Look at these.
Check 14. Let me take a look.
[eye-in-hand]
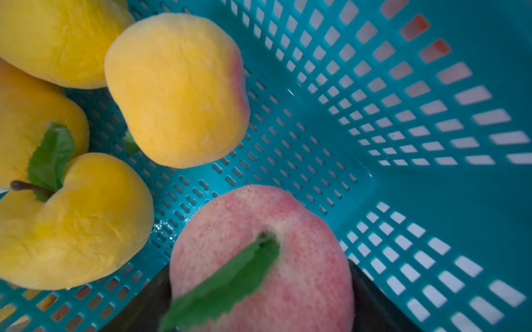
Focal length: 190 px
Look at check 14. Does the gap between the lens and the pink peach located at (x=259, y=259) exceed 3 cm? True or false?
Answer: true
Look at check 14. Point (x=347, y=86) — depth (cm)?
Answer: 10.3 cm
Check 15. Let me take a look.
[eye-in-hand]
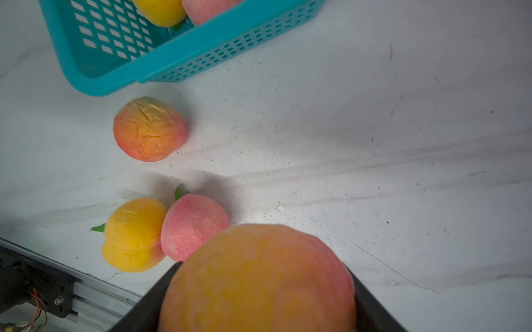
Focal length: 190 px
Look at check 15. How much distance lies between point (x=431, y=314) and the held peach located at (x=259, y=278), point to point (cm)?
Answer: 28.1 cm
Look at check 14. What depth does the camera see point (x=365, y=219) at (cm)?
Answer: 14.5 cm
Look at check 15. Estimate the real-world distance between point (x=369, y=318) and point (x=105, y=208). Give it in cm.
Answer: 35.4 cm
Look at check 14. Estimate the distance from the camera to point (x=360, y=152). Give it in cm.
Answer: 14.2 cm
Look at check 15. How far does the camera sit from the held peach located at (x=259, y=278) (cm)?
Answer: 5.7 cm
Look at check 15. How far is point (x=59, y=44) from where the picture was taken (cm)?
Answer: 15.6 cm
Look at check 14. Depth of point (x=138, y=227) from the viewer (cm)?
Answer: 12.5 cm
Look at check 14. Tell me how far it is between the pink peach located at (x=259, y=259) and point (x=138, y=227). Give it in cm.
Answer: 10.1 cm
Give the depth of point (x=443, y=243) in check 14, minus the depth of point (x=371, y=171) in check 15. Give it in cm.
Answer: -11.1 cm
